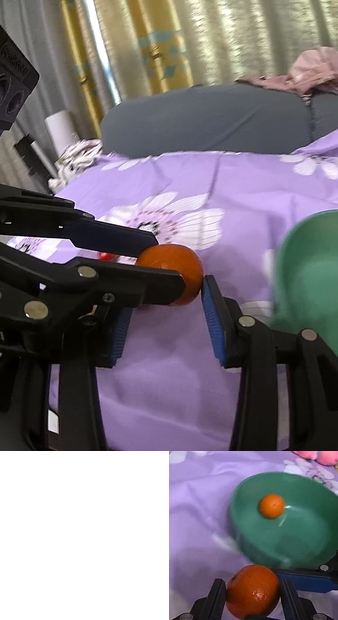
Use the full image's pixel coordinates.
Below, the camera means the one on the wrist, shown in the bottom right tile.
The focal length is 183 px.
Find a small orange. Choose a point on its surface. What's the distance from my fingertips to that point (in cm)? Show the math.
Where the fingertips would meet: pixel (255, 584), depth ≈ 13.1 cm
Small orange: pixel (271, 506), depth ≈ 32.6 cm
Forward = object depth - fingertip depth = 32.6 - 13.1 = 19.5 cm
Right of the fingertips ≈ 3.0 cm
Down from the fingertips ≈ -8.9 cm
Total distance = √(forward² + right² + down²) = √(19.5² + 3.0² + (-8.9)²) = 21.6 cm
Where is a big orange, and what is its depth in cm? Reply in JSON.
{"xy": [253, 594], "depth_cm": 11.3}
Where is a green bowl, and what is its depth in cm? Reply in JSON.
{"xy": [315, 538], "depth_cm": 33.4}
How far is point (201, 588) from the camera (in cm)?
23.2
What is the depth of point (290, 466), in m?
0.477
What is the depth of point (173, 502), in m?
0.328
